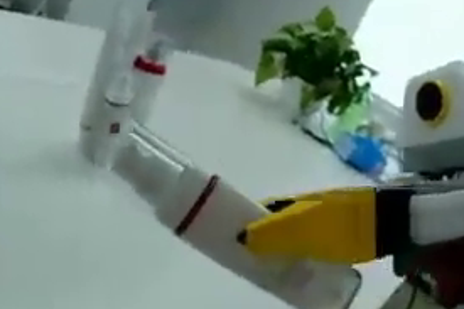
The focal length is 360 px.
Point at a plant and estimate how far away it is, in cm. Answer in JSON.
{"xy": [314, 51], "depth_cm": 108.9}
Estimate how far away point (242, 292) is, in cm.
33.1
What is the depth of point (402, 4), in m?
2.259
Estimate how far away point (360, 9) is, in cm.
243.2
